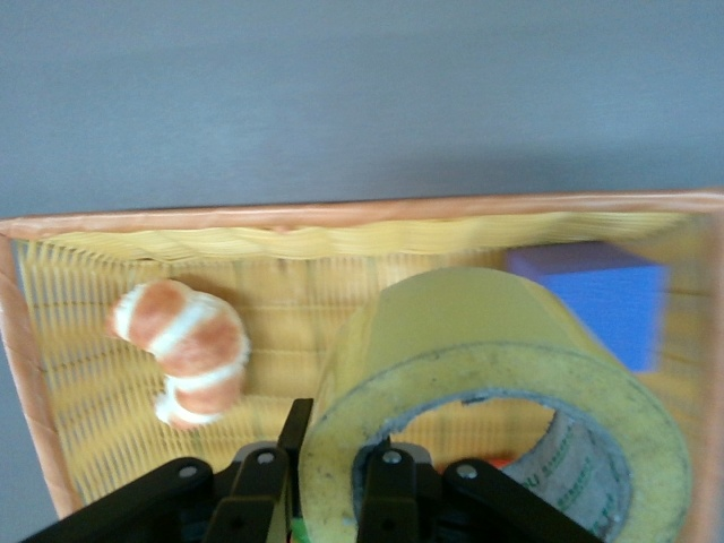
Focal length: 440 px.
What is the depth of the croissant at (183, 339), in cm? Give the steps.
True size ≈ 9.2 cm
Opposite edges: (152, 282), (223, 412)
Size in pixels = √((223 − 152)² + (412 − 282)²) = 148 px
Distance from the camera = focal length × true size / size in pixels = 440 × 9.2 / 148 = 27.4 cm
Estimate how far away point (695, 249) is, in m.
0.233
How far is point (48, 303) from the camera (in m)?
0.260
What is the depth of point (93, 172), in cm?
28.3
